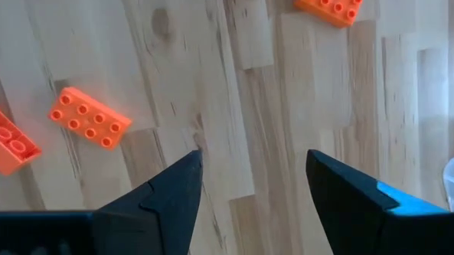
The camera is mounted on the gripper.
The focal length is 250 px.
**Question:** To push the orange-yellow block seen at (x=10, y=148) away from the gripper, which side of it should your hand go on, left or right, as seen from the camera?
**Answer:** right

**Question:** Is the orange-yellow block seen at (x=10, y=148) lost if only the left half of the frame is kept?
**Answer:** no

